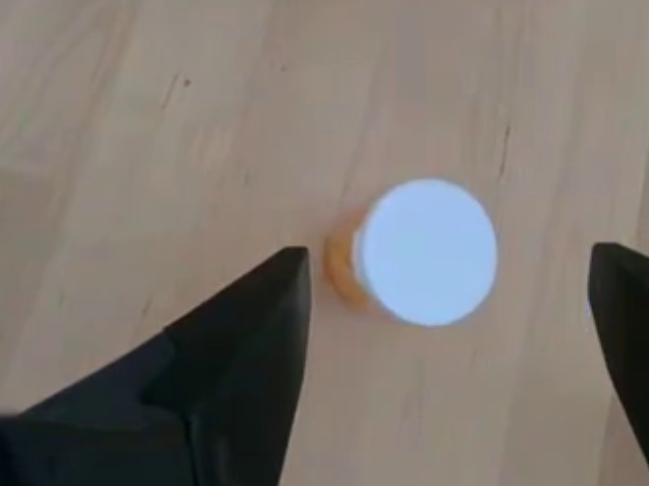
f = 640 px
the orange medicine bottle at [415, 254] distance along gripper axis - 0.080 m
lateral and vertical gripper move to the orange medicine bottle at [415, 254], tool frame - left 0.004 m, then down 0.038 m
